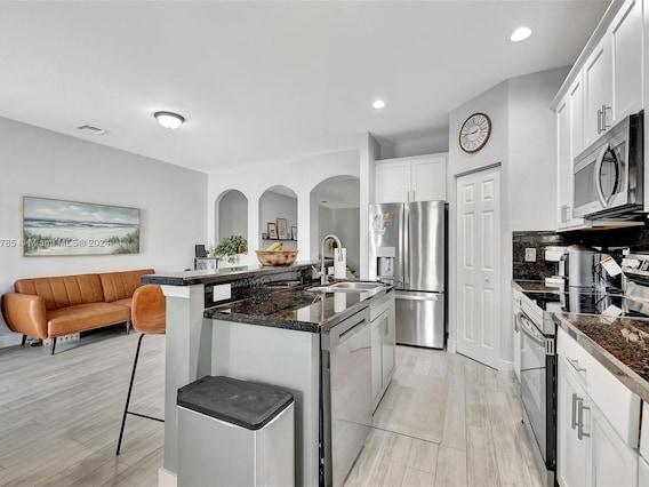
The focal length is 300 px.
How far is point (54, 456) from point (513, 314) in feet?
11.4

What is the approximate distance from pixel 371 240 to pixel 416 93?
1.79m

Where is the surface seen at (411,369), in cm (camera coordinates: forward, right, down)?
(305, 88, 127)

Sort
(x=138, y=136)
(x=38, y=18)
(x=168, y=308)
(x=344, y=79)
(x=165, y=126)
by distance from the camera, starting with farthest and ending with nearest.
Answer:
(x=138, y=136), (x=165, y=126), (x=344, y=79), (x=38, y=18), (x=168, y=308)

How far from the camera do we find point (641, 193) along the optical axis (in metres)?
1.25

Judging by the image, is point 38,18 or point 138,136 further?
point 138,136

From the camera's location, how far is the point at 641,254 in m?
1.77

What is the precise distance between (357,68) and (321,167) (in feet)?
8.01

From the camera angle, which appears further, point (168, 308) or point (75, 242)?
point (75, 242)

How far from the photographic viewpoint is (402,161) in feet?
13.4

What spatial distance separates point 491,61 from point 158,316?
3262 millimetres

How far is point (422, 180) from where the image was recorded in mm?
3937

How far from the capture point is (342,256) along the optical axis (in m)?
2.86

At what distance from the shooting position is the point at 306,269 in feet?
8.85

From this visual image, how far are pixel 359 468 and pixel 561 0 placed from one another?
3130mm

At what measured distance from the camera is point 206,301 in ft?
5.23

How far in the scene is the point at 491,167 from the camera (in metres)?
3.07

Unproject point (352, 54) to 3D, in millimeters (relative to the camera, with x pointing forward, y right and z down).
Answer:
(2508, 233, -1563)

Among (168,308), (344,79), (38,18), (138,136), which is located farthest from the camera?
(138,136)

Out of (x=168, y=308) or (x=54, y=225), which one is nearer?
(x=168, y=308)

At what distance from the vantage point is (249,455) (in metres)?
1.10

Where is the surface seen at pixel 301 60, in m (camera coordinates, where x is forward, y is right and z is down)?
(2.59, -0.20, -1.56)

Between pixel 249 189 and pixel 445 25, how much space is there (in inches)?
178
